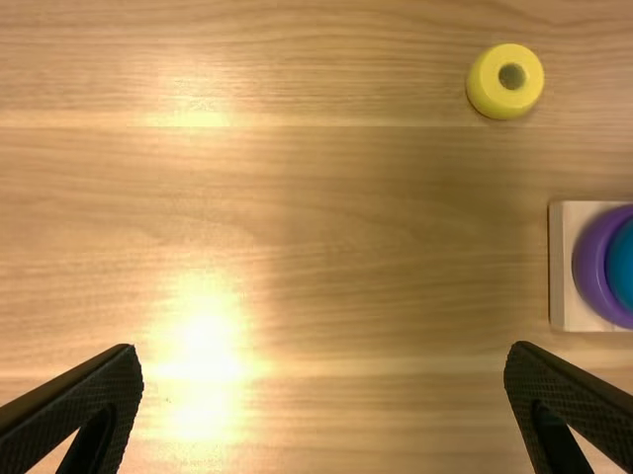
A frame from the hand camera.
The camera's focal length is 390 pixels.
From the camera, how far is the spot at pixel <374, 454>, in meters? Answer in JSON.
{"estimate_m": 0.253}

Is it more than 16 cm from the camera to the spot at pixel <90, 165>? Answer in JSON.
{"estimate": true}

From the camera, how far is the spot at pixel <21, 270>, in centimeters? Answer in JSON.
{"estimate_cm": 24.4}

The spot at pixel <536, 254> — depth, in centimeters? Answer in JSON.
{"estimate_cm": 26.4}

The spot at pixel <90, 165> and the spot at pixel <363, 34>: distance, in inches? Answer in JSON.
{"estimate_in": 7.9}

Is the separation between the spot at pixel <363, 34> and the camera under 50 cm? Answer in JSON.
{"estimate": true}

